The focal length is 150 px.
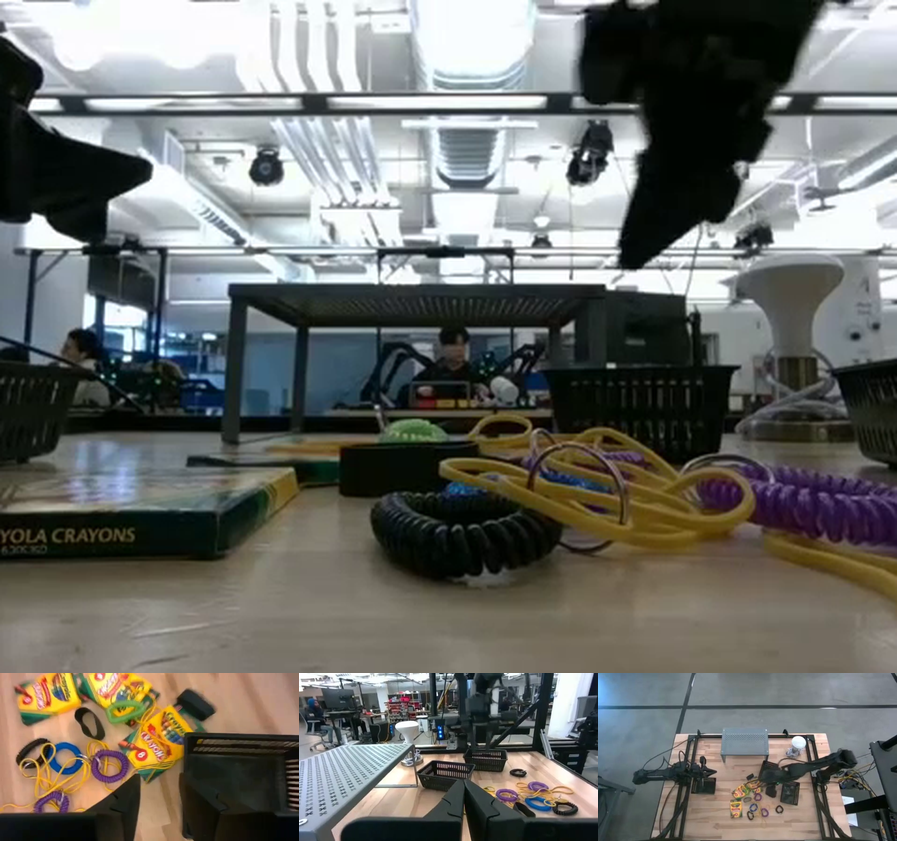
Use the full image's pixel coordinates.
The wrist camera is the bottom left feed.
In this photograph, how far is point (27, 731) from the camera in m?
0.249

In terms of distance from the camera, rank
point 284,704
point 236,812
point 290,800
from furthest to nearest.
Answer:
point 284,704 → point 290,800 → point 236,812

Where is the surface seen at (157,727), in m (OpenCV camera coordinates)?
(0.012, -0.043, 0.221)

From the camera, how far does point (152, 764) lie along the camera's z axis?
0.213m

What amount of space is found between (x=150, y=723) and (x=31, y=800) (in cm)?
21.5

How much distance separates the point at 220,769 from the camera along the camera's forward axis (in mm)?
213

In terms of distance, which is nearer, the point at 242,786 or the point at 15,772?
the point at 242,786

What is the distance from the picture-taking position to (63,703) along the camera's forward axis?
23.9cm

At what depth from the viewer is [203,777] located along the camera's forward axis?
214 millimetres

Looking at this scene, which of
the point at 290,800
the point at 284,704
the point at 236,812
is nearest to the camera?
the point at 236,812

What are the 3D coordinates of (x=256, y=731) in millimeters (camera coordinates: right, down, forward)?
(156, -37, 219)

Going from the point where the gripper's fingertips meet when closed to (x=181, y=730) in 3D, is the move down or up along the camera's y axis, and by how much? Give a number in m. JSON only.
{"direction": "up", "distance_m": 0.056}

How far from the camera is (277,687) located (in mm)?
226

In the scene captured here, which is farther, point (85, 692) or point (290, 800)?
point (85, 692)

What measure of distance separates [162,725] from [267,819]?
0.193 metres

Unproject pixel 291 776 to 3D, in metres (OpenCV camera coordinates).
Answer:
(0.189, 0.027, 0.199)

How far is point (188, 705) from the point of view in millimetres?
216

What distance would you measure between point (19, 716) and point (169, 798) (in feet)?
0.927

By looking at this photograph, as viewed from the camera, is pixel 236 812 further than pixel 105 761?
No

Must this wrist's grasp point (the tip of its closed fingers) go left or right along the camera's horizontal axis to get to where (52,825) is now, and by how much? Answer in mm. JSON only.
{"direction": "left", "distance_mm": 33}

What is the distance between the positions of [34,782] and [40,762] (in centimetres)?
3.5

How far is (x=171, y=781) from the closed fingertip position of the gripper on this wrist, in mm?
113

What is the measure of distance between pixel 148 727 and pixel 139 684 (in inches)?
2.81

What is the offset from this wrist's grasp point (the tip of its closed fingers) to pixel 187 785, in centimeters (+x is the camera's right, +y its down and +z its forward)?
(1.2, -0.2, -2.1)

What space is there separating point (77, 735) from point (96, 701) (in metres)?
0.061

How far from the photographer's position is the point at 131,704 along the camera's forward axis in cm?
21.8

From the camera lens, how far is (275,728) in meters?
0.217
